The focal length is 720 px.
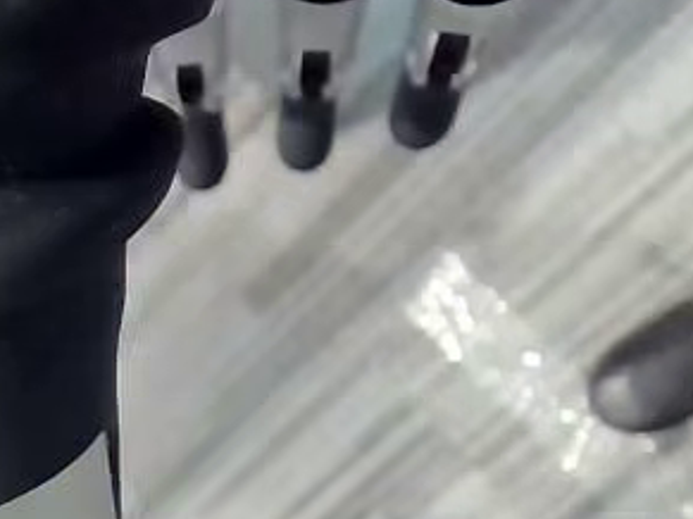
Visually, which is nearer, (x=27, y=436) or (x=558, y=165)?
(x=27, y=436)

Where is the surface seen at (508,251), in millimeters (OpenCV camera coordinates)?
(117, -7, 558)

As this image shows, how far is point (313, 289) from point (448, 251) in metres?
0.115

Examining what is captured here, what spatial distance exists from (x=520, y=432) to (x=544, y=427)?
1.7 cm

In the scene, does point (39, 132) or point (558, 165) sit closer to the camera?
point (39, 132)

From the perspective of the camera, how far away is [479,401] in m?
0.577

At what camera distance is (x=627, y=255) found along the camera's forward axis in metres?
0.537

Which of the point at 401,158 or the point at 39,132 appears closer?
the point at 39,132

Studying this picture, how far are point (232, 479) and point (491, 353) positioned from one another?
24.5 cm

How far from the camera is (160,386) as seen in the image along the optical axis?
642mm

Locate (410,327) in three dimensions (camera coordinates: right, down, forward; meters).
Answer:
(0.049, 0.053, 0.587)

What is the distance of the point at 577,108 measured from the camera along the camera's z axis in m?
0.540

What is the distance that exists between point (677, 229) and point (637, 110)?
86 millimetres

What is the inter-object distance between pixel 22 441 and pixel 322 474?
56.9 centimetres

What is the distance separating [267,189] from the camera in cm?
61.8

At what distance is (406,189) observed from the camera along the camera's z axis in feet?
1.903

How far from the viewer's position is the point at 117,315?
0.212 feet

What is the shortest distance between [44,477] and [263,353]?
1.846 feet

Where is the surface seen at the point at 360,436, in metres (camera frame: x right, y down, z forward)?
(0.010, 0.144, 0.598)

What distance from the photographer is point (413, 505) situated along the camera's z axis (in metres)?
0.587

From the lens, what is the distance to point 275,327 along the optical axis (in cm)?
61.7
